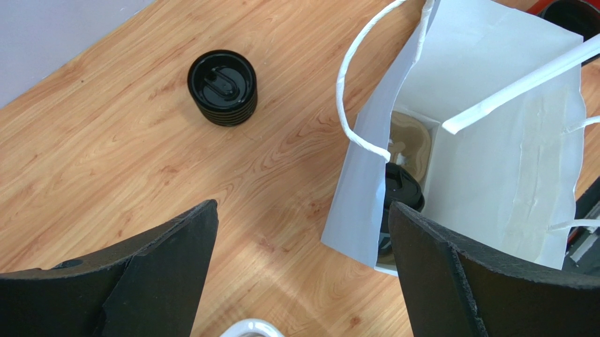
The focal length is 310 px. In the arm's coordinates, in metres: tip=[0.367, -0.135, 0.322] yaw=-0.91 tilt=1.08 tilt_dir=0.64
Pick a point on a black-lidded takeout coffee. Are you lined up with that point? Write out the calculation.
Black-lidded takeout coffee: pixel (223, 87)
Spot straight below the gripper: (297, 226)
Gap right in the image: about -0.105 m
Gap up in the image: about 0.186 m
Image right, in the arm's axes = (cos(yaw), sin(yaw)) = (cos(-0.91), sin(-0.91)) = (0.614, -0.790)
Image up, in the arm's axes = (-sin(yaw), cos(yaw)) = (0.790, 0.614)
Move = gap right * image right + gap up * image up = -0.105 * (0.614, -0.790) + 0.186 * (0.790, 0.614) = (0.082, 0.197) m
Target = tip + move = (0.367, -0.135) + (0.082, 0.197) = (0.449, 0.062) m
Distance to move = sqrt(0.082^2 + 0.197^2) = 0.213 m
Lined up (within 0.02 m)? 0.213 >= 0.02, so no
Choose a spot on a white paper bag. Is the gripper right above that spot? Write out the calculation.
White paper bag: pixel (493, 162)
Spot straight below the gripper: (297, 226)
Gap right in the image: about 0.191 m
Gap up in the image: about 0.059 m
Image right, in the arm's axes = (cos(yaw), sin(yaw)) = (cos(-0.91), sin(-0.91)) = (0.614, -0.790)
Image up, in the arm's axes = (-sin(yaw), cos(yaw)) = (0.790, 0.614)
Move = gap right * image right + gap up * image up = 0.191 * (0.614, -0.790) + 0.059 * (0.790, 0.614) = (0.164, -0.115) m
Target = tip + move = (0.367, -0.135) + (0.164, -0.115) = (0.531, -0.250) m
Distance to move = sqrt(0.164^2 + (-0.115)^2) = 0.200 m
Lined up (within 0.02 m)? 0.200 >= 0.02, so no
